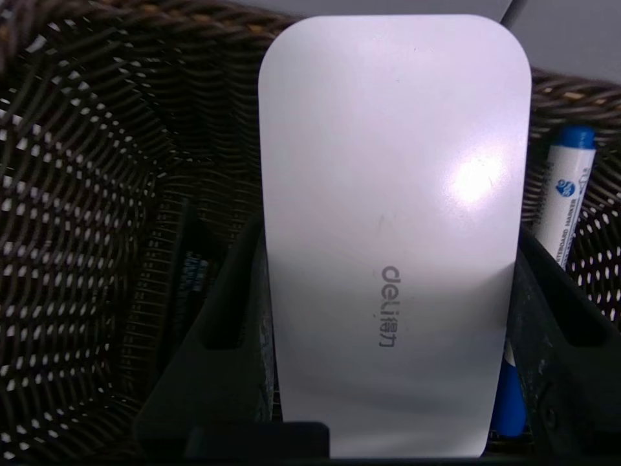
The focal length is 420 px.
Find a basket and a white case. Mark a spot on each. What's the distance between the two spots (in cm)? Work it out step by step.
Basket: pixel (97, 117), depth ~ 18.5 cm
White case: pixel (396, 91), depth ~ 9.7 cm
Difference across the image ~ 12.6 cm
Depth difference = 18.5 - 9.7 = 8.8 cm
Distance = sqrt(difference across the image**2 + depth difference**2) = sqrt(12.6**2 + 8.8**2) = 15.4 cm
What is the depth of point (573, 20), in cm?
13.5
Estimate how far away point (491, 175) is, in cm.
10.2
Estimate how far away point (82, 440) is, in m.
0.172
